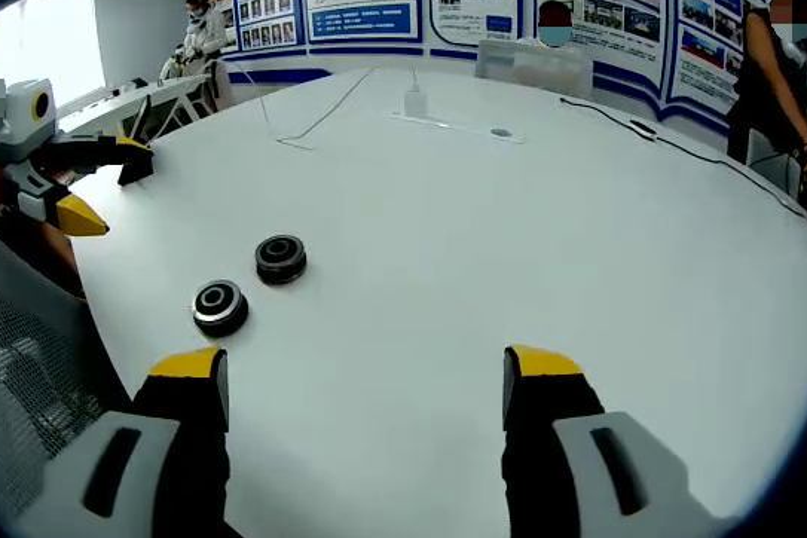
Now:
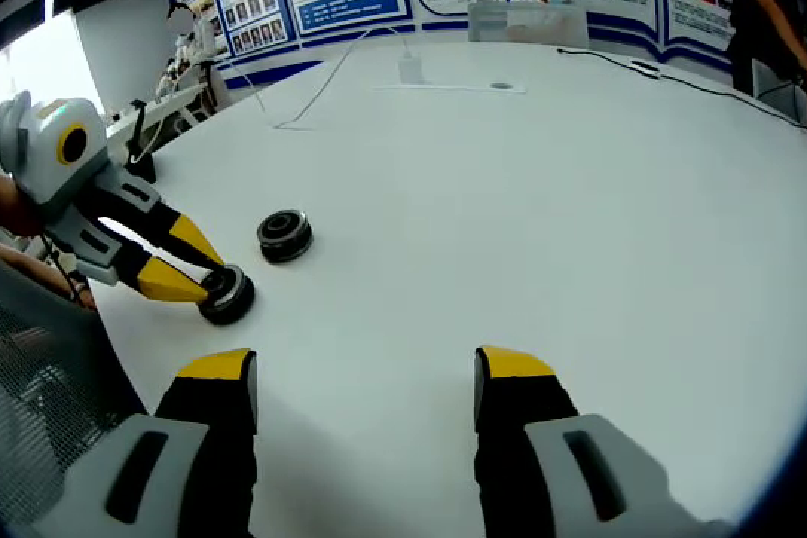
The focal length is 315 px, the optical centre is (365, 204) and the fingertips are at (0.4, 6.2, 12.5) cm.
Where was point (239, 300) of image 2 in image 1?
[234, 317]
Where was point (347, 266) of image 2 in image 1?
[340, 296]
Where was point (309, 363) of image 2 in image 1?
[299, 385]
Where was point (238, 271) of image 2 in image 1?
[235, 288]
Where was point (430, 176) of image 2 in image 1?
[426, 219]
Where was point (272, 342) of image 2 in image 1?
[263, 361]
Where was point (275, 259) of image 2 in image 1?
[271, 281]
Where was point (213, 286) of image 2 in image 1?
[211, 300]
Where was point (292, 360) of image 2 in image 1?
[282, 380]
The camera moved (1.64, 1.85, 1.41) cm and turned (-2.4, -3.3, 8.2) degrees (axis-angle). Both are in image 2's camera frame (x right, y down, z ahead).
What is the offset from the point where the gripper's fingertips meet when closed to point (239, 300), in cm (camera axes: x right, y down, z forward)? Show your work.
In image 1: (234, 317)
Lens distortion: significant, but it mostly cancels in the depth
Without the rotation = (234, 317) rotated by (2.4, 3.3, -8.2) degrees = (272, 316)
Parallax in x = 272 - 239 = 33 px
Pixels from centre = 272 - 365 = -93 px
Depth = (focal length * move right - pixels from centre * move ahead) / parallax = (315 * 1.64 - (-93) * 1.41) / 33 = (516.6 - (-131.13)) / 33 = 647.73 / 33 = 19.6 cm
Right of the camera ~ -8.7 cm
Down from the camera ~ 6.6 cm
From the fingertips = (right, down, depth) - fingertips = (-8.7, 6.6, 19.6) - (0.4, 6.2, 12.5) = (-9.1, 0.4, 7.1) cm
Would the fingertips close on that exact spot? no
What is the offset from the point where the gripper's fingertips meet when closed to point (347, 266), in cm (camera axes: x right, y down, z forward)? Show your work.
In image 1: (340, 296)
Lens distortion: small
Without the rotation = (340, 296) rotated by (2.4, 3.3, -8.2) degrees = (371, 283)
Parallax in x = 371 - 347 = 24 px
Pixels from centre = 371 - 365 = 6 px
Depth = (focal length * move right - pixels from centre * move ahead) / parallax = (315 * 1.64 - 6 * 1.41) / 24 = (516.6 - 8.46) / 24 = 508.14 / 24 = 21.2 cm
Right of the camera ~ -1.3 cm
Down from the camera ~ 4.3 cm
From the fingertips = (right, down, depth) - fingertips = (-1.3, 4.3, 21.2) - (0.4, 6.2, 12.5) = (-1.7, -1.9, 8.7) cm
Would the fingertips close on that exact spot? no
